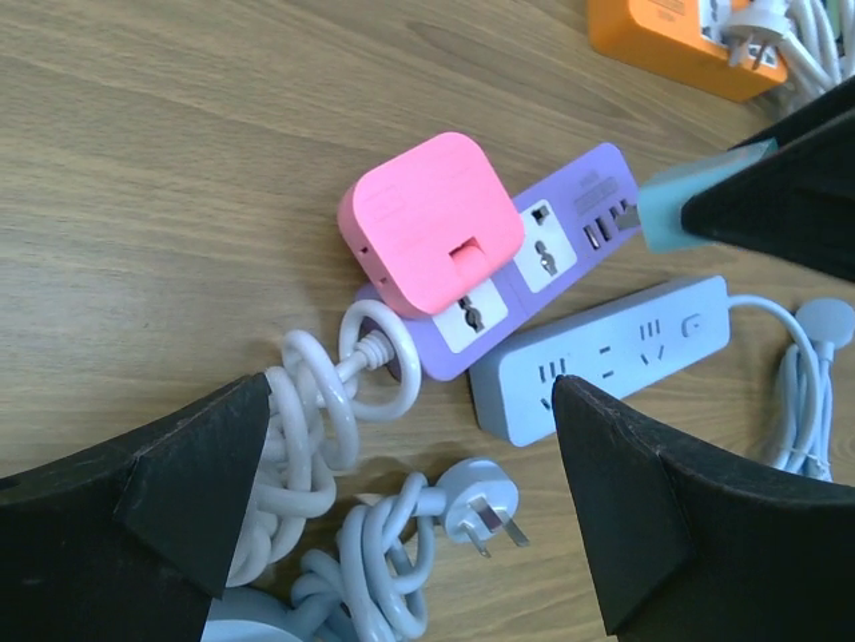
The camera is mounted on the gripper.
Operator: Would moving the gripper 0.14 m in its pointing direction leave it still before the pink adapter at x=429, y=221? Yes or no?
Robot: No.
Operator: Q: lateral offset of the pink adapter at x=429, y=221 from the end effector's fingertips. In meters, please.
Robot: 0.005 m to the right.
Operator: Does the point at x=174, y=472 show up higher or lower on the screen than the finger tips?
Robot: Lower.
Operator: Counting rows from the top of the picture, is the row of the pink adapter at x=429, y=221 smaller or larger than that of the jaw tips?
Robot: Smaller.
